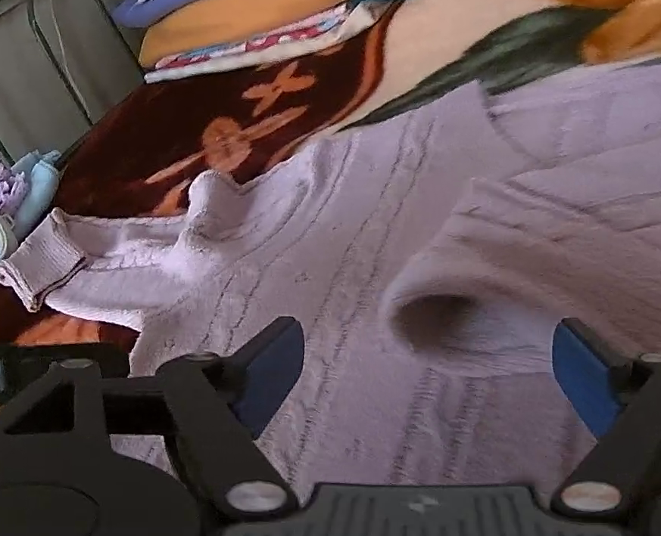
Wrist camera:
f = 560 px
I'd like the distance from the camera to the surface at (545, 81). Roughly is fine. About 38 cm.
I need to know if the surface at (506, 224) is closer than 53 cm to the camera. Yes.
At what distance from the camera does the surface at (113, 489) appear? Roughly is fine. About 6 cm.
How do the surface at (602, 106) and the surface at (339, 462) compare, which is closer to the camera? The surface at (339, 462).
From this vantage point, how far off is the surface at (254, 308)? Roughly is fine. About 32 cm.
What's the depth to the surface at (562, 280)? Roughly is fine. About 21 cm.
distance the surface at (506, 224) and the surface at (545, 81)
Roughly is fine. About 19 cm.
